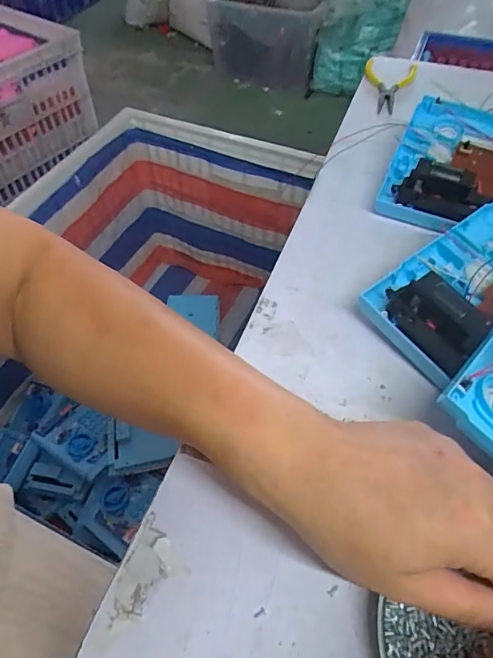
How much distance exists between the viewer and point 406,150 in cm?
47.7

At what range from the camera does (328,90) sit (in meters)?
1.902

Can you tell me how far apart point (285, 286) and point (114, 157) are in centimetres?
84.3

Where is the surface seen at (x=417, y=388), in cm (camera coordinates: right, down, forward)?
(12.0, 4.2, 33.3)

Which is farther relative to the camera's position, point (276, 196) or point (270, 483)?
point (276, 196)

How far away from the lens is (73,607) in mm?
366

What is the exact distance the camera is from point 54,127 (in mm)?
1426

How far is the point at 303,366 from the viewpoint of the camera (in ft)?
1.140

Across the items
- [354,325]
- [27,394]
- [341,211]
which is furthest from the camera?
[27,394]

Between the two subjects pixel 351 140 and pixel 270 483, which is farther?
pixel 351 140

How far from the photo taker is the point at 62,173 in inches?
38.03

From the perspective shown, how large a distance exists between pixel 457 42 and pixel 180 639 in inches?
56.55

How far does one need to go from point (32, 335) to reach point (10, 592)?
0.201 metres

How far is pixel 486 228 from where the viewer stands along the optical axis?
1.315ft

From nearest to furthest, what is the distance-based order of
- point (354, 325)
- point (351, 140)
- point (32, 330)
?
1. point (32, 330)
2. point (354, 325)
3. point (351, 140)

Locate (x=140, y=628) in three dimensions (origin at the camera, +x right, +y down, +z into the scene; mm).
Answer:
(-57, 161, 256)

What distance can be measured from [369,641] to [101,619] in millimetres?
144

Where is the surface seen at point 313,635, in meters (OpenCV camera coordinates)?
(0.036, 0.163, 0.253)

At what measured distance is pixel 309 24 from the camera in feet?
5.862

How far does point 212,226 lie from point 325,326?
2.869 feet

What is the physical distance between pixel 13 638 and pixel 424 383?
334 millimetres

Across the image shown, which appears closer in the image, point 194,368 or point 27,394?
point 194,368

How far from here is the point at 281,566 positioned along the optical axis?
274 millimetres
